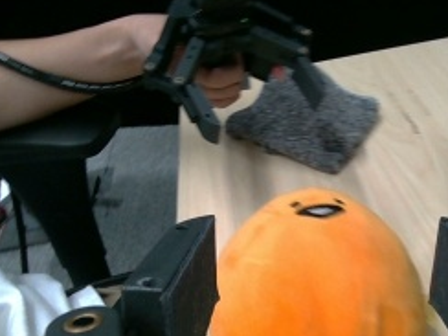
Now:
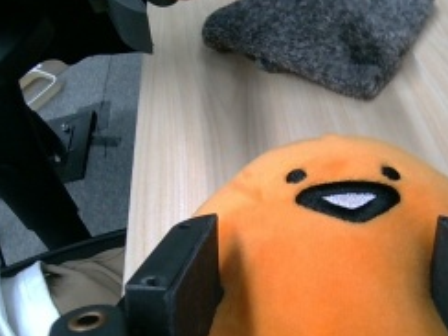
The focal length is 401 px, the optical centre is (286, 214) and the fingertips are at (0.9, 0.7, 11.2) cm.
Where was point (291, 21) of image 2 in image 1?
[285, 123]
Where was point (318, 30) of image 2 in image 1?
[303, 130]
